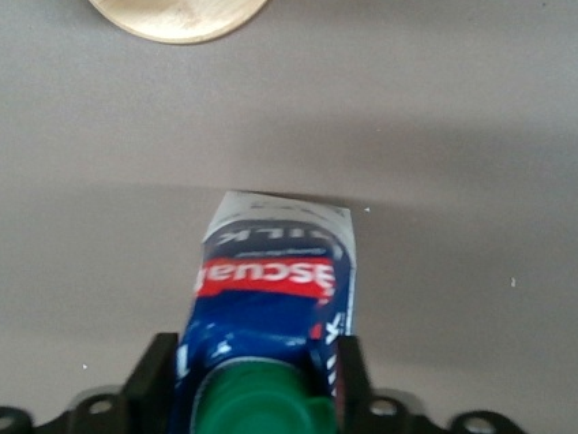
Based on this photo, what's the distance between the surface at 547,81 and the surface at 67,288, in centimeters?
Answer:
About 31.4 cm.
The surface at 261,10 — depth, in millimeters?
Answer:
Roughly 291 mm from the viewpoint.
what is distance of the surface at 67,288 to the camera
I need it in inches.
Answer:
The camera is 13.2 in from the surface at 67,288.
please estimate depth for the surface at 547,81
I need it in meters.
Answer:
It's 0.296 m away.
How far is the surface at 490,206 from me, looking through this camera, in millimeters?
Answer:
314 mm.
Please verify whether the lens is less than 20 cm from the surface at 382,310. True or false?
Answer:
false
